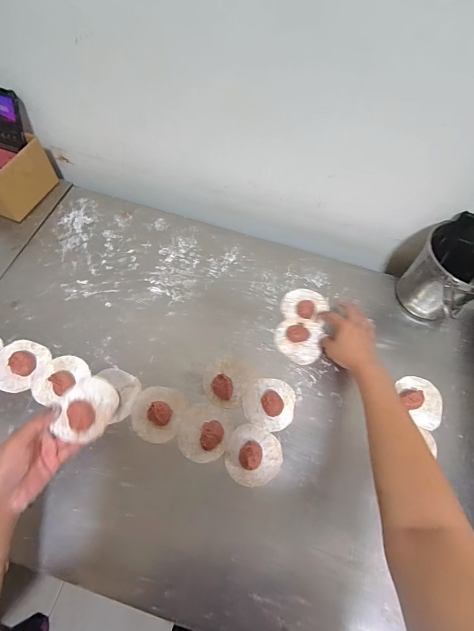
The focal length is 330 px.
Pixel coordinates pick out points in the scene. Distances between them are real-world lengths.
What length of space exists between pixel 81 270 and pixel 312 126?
1.884 feet

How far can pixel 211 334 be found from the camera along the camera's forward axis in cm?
57.4

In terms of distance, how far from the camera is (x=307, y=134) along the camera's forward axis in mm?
737

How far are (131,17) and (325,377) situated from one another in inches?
28.24

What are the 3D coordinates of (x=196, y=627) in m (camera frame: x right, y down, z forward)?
(-0.048, 0.376, 0.399)

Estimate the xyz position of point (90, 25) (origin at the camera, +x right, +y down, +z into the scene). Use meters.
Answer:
(-0.261, -0.519, 0.591)

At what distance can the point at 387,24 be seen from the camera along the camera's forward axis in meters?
0.601

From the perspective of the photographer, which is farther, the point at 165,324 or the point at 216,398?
the point at 165,324

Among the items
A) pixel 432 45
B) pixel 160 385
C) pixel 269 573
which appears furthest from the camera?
pixel 432 45

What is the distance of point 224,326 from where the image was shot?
58.3 cm

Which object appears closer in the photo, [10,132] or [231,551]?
[231,551]

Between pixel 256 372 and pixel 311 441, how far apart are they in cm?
13.5

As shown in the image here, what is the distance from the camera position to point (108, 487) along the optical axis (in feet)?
1.505

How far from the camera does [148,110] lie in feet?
2.277

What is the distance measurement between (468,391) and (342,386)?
0.703ft

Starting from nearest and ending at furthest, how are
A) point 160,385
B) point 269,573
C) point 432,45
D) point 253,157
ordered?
point 269,573 < point 160,385 < point 432,45 < point 253,157

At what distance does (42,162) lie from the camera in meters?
0.642

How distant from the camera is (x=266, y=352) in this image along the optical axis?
22.20 inches

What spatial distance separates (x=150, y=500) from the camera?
456mm

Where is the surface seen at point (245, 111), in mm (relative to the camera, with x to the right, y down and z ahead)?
(18, -443, 719)

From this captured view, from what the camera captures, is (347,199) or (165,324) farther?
(347,199)

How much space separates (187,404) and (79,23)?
69.3 centimetres

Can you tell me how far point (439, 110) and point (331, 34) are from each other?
0.253m
